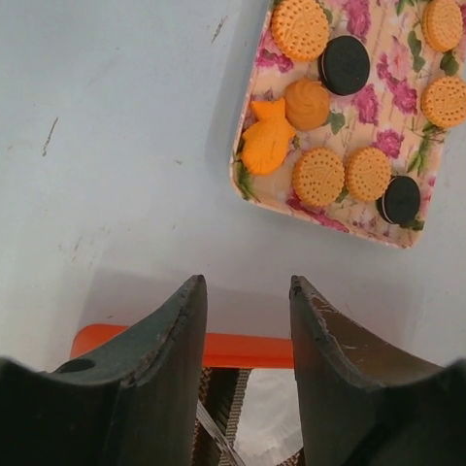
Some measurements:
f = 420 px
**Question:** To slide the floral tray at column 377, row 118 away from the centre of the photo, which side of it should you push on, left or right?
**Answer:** Left

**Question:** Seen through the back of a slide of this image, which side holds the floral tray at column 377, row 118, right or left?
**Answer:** Left

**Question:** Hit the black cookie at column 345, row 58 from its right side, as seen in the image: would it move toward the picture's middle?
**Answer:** Yes

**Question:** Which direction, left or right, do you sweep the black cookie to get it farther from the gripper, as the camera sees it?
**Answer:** Right

